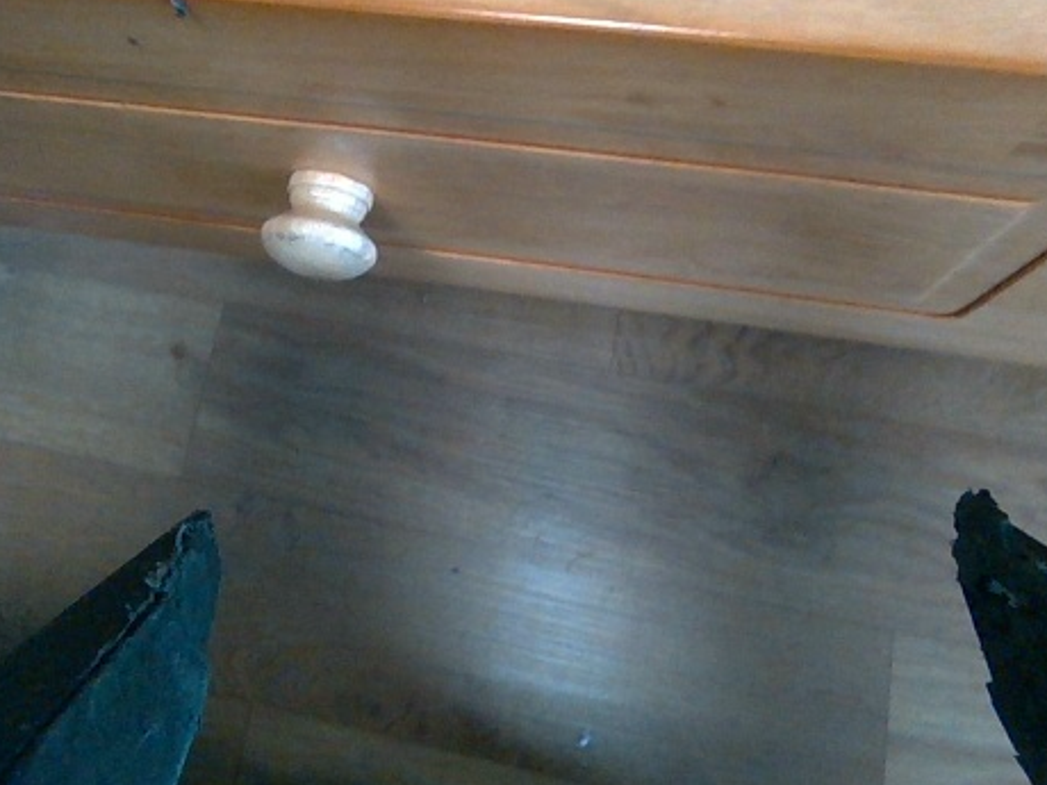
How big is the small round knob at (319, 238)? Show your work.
True size ≈ 2.2 cm
Edge pixels: (319, 171), (319, 278)
Size in the image = 278 - 171 = 107 px
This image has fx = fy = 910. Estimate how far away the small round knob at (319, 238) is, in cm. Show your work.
Distance = focal length · true size / size in the image = 910 · 2.2 / 107 = 18.7 cm
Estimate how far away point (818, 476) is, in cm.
48.8
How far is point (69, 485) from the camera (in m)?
0.534
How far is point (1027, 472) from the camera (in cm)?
47.4
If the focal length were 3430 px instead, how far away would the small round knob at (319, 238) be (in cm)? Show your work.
Distance = focal length · true size / size in the image = 3430 · 2.2 / 107 = 70.5 cm
